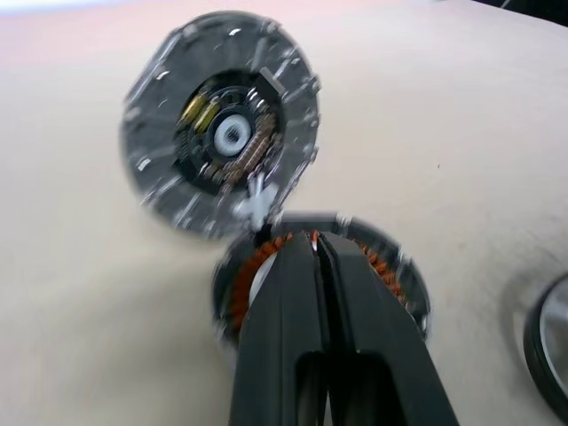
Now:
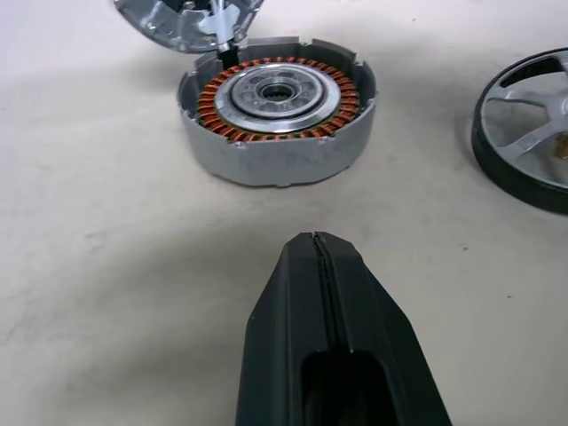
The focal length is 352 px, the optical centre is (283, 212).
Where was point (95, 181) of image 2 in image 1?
[107, 389]
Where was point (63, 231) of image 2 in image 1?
out of view
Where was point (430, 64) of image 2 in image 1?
[463, 227]
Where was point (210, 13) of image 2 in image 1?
[248, 195]
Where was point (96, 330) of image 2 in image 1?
out of view
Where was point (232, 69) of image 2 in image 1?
[266, 247]
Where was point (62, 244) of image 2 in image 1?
out of view
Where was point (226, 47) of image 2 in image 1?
[261, 224]
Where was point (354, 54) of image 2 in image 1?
[399, 245]
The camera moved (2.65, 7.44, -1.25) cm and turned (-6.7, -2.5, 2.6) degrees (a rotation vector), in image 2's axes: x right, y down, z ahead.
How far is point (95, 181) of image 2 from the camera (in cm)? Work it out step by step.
In image 1: (107, 389)
Lens distortion: small
Corrected for the turn = (107, 389) rotated by (6.7, 2.5, -2.6) degrees = (141, 344)
Parallax in y = 344 − 181 = 163 px
Pixels from centre = 344 − 212 = 132 px
Depth = (focal length × move down − pixels from centre × move ahead) / parallax = (352 × 7.44 − 132 × (-1.25)) / 163 = (2618.88 − (-165)) / 163 = 2783.88 / 163 = 17.1 cm
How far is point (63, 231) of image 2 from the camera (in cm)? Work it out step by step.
In image 1: out of view, so can't triangulate
Depth ≈ 14.8 cm
